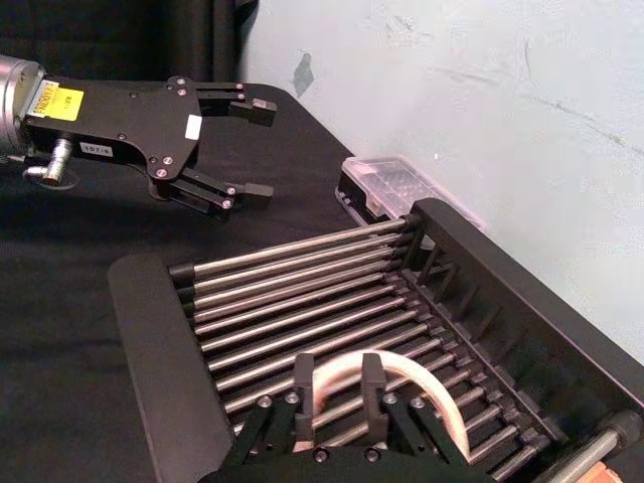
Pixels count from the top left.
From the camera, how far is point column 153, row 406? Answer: Approx. 16.7 centimeters.
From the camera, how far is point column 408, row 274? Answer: Approx. 36.8 centimeters.
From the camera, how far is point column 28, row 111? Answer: Approx. 22.8 centimeters.
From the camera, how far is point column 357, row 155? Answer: Approx. 56.5 centimeters.
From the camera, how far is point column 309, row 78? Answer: Approx. 63.7 centimeters.
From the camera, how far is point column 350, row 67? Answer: Approx. 54.1 centimeters.
